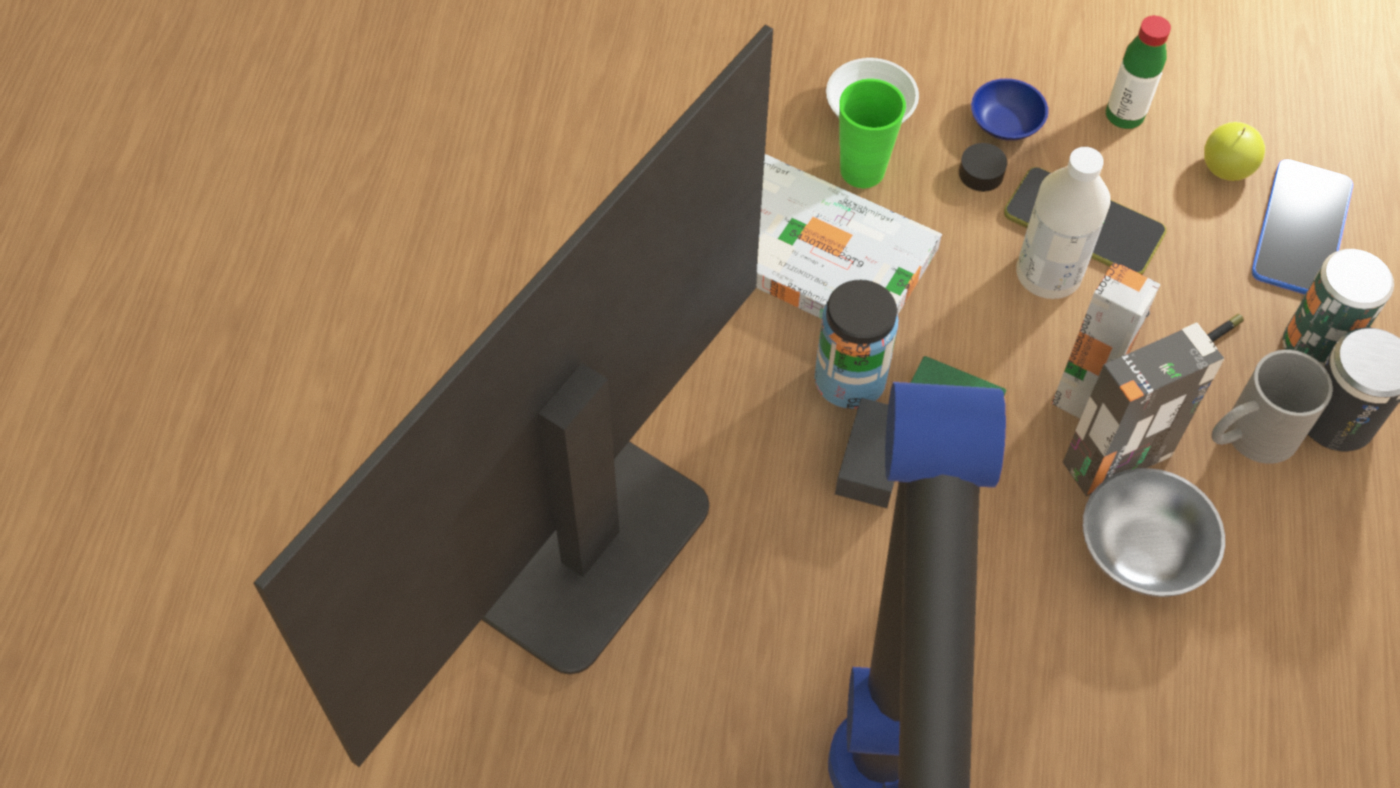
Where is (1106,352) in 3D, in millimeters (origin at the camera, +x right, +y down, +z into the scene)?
(364, -37, 1467)

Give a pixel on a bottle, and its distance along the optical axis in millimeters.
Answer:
[1139,74], 1680 millimeters

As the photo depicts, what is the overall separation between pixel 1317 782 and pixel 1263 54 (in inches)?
32.45

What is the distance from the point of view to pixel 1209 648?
1451mm

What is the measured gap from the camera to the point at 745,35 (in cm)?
181.5

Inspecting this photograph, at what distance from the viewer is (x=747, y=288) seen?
1.532m

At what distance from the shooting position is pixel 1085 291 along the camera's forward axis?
1645mm

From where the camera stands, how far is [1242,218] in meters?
1.693

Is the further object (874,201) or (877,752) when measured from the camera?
(874,201)

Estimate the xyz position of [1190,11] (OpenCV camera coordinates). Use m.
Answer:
(0.550, -0.429, 1.840)

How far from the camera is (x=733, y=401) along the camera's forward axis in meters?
1.576

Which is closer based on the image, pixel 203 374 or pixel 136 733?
pixel 136 733

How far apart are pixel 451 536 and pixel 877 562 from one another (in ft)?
1.438

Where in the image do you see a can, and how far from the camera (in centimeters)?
[1359, 389], 146.4 centimeters

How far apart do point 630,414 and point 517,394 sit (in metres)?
0.249

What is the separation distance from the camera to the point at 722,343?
5.281 ft

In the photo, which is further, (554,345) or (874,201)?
(874,201)

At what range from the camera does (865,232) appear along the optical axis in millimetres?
1646

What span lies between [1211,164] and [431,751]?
3.210ft
